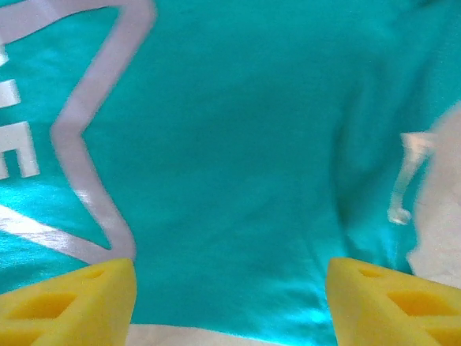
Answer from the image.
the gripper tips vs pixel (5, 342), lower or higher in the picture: higher
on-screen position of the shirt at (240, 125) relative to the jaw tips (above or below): above
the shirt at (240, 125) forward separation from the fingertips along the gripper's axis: 2.8 in
